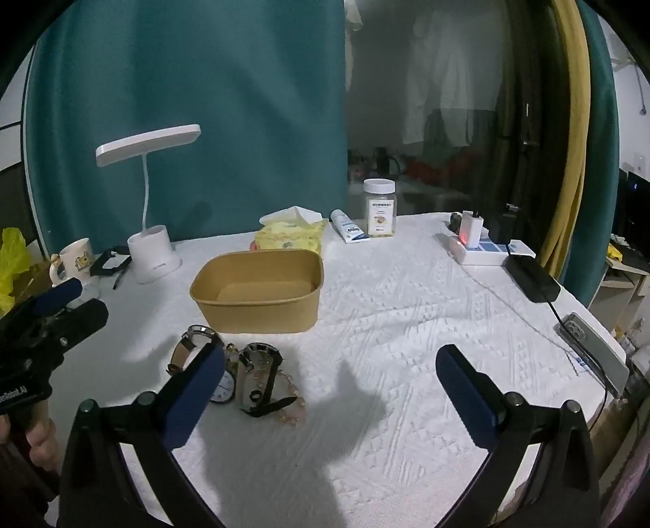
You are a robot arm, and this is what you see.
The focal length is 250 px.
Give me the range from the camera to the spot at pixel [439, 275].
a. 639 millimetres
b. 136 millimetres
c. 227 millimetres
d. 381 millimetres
d
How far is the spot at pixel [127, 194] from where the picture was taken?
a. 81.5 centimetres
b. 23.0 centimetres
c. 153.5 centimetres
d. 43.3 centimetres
d
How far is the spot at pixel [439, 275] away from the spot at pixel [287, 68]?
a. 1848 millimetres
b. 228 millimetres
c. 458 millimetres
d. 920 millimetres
c
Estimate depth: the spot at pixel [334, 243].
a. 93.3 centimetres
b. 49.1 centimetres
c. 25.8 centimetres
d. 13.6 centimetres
b
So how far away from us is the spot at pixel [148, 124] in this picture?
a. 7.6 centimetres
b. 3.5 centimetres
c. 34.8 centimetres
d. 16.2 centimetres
c
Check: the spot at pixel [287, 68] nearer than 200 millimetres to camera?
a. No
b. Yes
a
